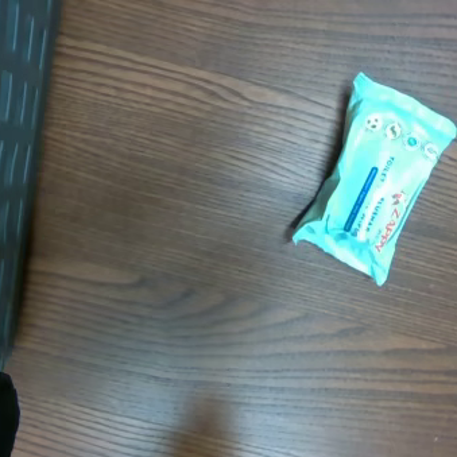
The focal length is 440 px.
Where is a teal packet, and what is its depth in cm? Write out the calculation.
Position in the image: (398, 135)
Edge pixels: (333, 255), (410, 97)
Size in pixels = √((410 − 333)² + (255 − 97)²) = 176 px
Physical size ≈ 12.3 cm
Distance = focal length × physical size / size in pixels = 440 × 12.3 / 176 = 30.8 cm
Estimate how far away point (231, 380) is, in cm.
36.1
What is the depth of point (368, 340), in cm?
35.6
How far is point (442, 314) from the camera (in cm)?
35.3
